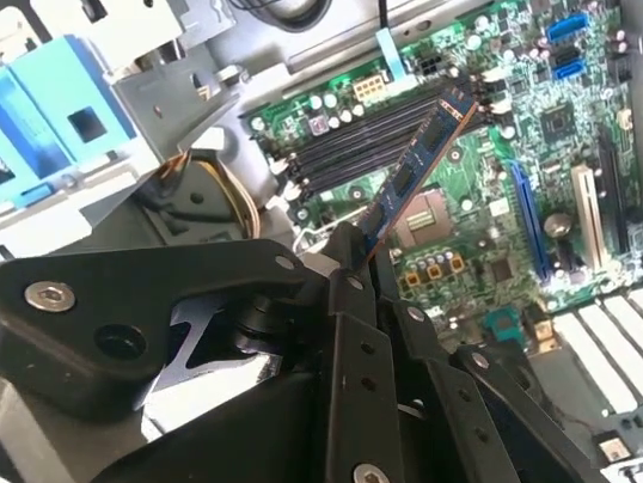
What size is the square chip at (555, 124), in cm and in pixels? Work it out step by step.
Physical size ≈ 2.2 cm
Opposite edges: (543, 130), (574, 117)
Size in the image = √((574 − 543)² + (130 − 117)²) = 34 px
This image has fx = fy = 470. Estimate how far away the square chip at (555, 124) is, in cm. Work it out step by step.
Depth = focal length × physical size ÷ size in the image = 470 × 2.2 ÷ 34 = 30.4 cm
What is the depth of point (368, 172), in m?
0.332
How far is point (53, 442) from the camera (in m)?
0.061
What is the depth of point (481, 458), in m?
0.074
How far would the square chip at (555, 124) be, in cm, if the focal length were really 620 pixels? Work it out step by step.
Depth = focal length × physical size ÷ size in the image = 620 × 2.2 ÷ 34 = 40.1 cm
